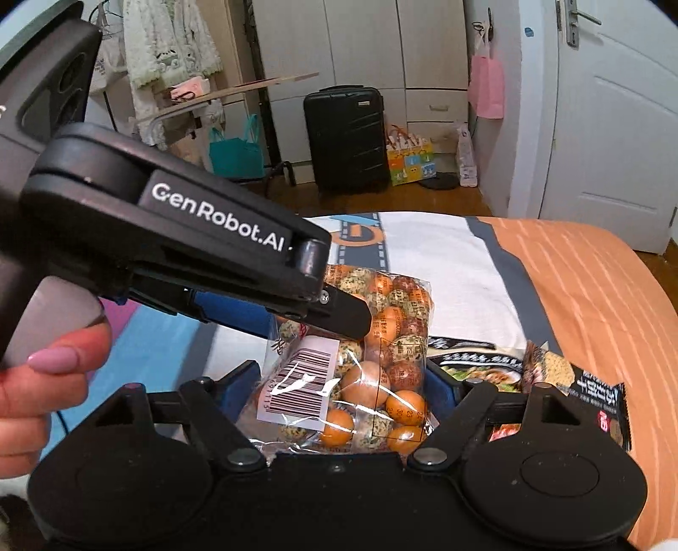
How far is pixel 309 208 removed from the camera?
4.808ft

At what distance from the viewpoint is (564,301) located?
26.4 cm

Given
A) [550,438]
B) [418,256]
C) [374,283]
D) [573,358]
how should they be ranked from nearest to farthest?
[550,438]
[374,283]
[573,358]
[418,256]

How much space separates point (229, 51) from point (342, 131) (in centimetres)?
81.4

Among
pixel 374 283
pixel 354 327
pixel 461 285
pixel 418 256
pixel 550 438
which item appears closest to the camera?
pixel 550 438

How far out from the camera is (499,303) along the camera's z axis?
0.936ft

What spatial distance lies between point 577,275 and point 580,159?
949mm

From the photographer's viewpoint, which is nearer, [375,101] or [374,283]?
[374,283]

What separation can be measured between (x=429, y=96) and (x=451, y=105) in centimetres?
13.2

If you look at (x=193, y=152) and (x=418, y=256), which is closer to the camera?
(x=418, y=256)

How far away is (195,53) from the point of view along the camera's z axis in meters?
1.11

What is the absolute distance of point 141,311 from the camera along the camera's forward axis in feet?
1.18

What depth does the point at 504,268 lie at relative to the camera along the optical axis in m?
0.32

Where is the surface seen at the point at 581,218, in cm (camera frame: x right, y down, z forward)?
(99.5, -30.7, 96.7)

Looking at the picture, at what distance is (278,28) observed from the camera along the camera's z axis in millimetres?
1093

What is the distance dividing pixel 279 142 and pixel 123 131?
3.316 ft

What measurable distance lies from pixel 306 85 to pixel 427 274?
56.59 inches

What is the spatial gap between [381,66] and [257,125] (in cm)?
68.6

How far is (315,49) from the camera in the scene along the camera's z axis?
1.19 meters

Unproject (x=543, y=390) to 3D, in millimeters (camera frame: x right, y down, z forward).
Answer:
(64, 29, 79)

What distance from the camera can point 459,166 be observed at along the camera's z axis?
1.46 metres

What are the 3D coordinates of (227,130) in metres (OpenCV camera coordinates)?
(-0.617, -0.939, 1.566)
